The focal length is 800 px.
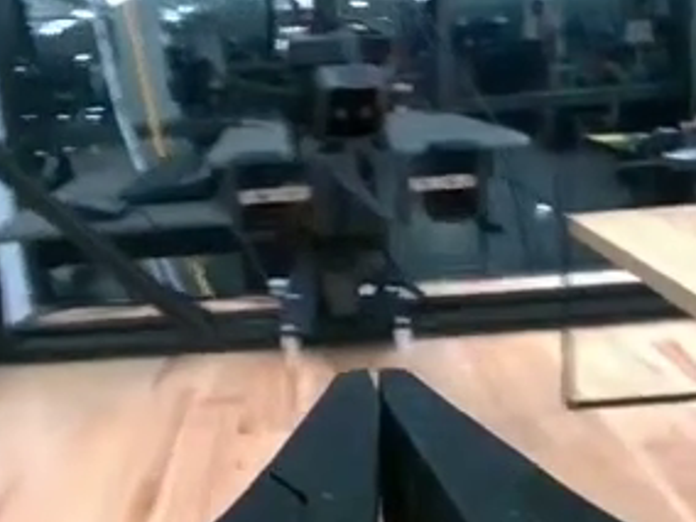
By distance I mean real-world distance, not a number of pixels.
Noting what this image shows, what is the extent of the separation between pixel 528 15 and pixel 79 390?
3.37 metres

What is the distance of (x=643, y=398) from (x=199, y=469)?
339 mm

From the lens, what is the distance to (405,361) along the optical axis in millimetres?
719

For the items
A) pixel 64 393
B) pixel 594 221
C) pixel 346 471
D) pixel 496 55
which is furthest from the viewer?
pixel 496 55

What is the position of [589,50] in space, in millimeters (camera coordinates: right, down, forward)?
(1098, -964, 3694)

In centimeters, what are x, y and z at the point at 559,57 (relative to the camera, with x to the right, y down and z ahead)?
(96.4, -93.1, 369.4)

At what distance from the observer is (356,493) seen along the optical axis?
2.72 inches

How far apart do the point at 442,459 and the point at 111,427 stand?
0.58m

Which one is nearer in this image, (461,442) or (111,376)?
(461,442)

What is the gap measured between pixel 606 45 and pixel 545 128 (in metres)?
0.46

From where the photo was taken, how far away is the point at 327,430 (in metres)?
0.08

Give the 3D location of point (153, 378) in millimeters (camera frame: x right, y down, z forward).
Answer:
(-178, 107, 715)

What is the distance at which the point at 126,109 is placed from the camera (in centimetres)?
362.9

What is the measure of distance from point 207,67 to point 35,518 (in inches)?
129.44

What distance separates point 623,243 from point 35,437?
45.5cm

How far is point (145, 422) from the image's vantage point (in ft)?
2.04

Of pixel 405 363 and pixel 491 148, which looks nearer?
pixel 491 148

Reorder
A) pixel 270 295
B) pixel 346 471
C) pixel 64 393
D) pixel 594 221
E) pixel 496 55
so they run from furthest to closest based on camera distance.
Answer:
pixel 496 55
pixel 270 295
pixel 64 393
pixel 594 221
pixel 346 471

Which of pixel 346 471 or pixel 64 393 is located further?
pixel 64 393

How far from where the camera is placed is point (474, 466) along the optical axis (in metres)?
0.08

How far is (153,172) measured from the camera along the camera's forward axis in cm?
142.4

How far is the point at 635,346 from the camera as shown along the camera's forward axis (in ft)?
2.37

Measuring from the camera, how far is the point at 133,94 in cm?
361.0
